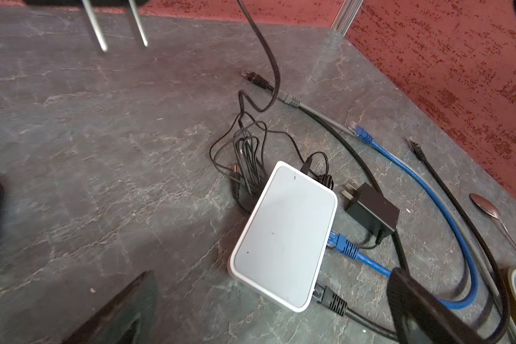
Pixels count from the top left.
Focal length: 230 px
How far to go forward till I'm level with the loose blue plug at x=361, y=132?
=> 27.1 centimetres
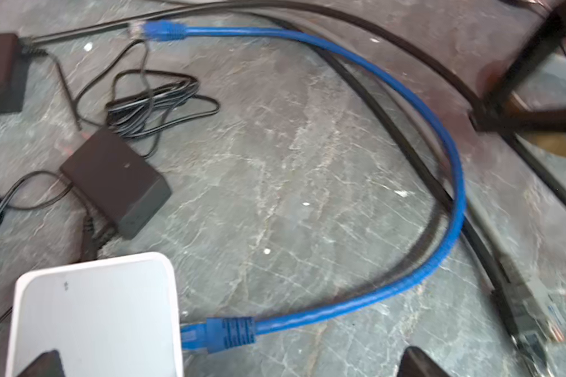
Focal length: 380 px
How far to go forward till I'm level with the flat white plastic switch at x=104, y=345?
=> 4.8 centimetres
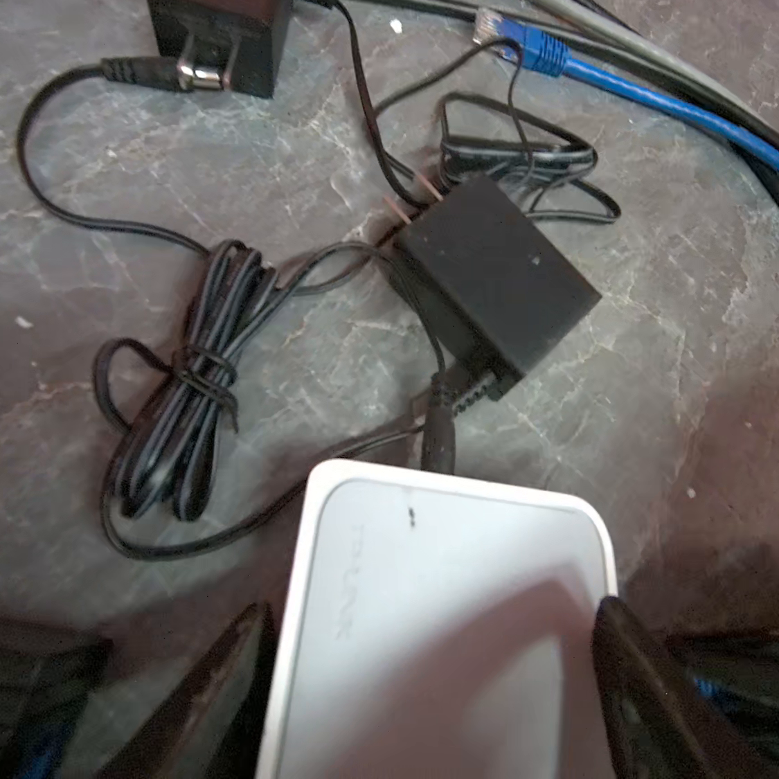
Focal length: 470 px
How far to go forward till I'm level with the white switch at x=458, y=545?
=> 0.8 centimetres
